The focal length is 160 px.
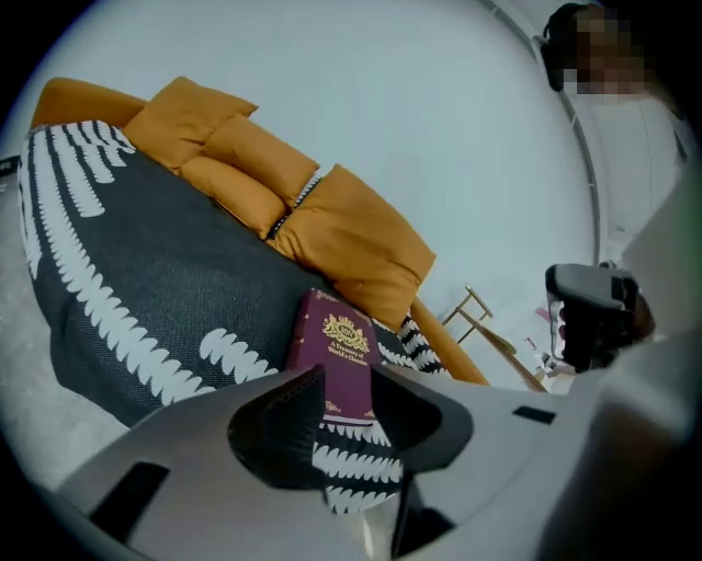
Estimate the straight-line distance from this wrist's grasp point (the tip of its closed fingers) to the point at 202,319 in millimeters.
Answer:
204

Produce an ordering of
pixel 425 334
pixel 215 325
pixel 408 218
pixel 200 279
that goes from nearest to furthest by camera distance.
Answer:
pixel 215 325 < pixel 200 279 < pixel 425 334 < pixel 408 218

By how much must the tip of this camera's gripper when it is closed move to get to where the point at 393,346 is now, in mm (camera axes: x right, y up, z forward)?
(114, -130, 339)

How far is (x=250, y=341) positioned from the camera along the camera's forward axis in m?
0.196

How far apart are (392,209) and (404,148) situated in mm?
334

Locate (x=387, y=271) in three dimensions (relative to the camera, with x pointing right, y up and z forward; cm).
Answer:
(12.3, 3.8, 54.0)

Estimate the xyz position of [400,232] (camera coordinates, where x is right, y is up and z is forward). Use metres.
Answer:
(0.175, 0.174, 0.551)

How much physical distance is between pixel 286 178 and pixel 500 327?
1.749 m

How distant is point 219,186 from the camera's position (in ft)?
1.200

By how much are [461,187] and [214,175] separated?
0.997 metres

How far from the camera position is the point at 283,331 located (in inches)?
9.81

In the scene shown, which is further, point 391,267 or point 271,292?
point 391,267

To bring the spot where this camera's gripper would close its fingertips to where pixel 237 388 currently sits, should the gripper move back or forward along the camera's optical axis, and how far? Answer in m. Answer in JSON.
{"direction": "back", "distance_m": 0.044}

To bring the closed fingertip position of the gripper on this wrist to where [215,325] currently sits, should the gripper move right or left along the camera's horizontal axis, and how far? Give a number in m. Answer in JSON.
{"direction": "left", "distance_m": 0.180}

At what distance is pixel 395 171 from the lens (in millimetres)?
621

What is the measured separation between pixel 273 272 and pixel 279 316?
0.123 meters

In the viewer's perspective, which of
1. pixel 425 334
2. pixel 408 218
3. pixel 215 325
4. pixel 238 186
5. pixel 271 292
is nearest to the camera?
pixel 215 325

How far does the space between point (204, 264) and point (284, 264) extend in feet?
0.619

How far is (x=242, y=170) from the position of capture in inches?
15.89

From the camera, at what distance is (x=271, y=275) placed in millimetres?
330

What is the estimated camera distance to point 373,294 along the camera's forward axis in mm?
524

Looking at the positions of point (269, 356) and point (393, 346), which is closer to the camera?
point (269, 356)

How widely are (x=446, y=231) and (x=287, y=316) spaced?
815 millimetres

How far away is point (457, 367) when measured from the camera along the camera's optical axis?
1.290 ft

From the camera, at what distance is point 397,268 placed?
1.827ft

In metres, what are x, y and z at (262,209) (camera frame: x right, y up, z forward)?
(-0.254, 0.211, 0.426)
